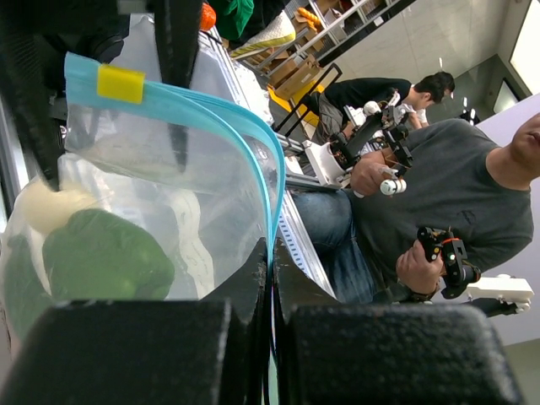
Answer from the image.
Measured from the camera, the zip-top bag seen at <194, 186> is 16.3 cm away.
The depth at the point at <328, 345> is 3.2 cm.
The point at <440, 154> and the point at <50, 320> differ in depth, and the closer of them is the point at <50, 320>.
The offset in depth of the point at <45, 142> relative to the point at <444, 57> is -399.4 cm.
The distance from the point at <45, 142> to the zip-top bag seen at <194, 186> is 6.6 cm.
